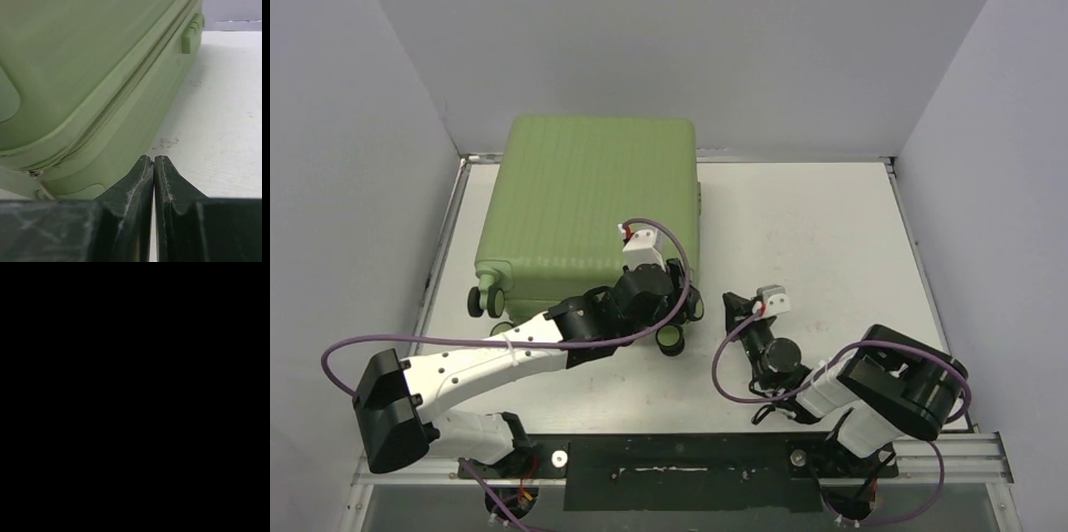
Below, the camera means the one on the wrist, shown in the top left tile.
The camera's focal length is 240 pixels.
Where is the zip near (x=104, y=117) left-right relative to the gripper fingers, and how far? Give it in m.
0.041 metres left
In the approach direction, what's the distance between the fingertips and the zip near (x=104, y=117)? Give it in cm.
5.0 centimetres
